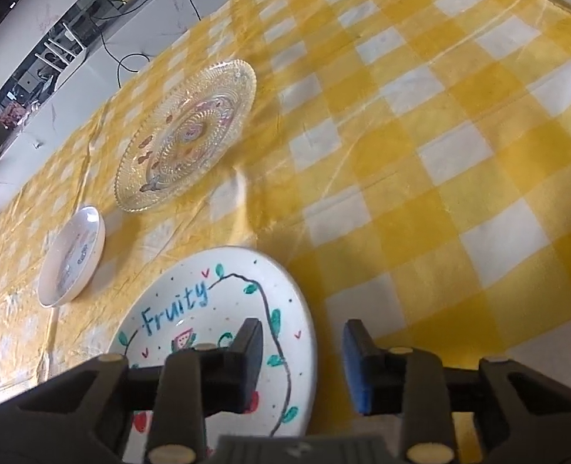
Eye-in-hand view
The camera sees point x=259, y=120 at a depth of 0.302m.
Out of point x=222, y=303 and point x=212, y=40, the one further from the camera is point x=212, y=40.
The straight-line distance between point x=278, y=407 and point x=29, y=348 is 0.303m.
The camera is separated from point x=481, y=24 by 0.226m.
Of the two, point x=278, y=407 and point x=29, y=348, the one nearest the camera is point x=278, y=407.
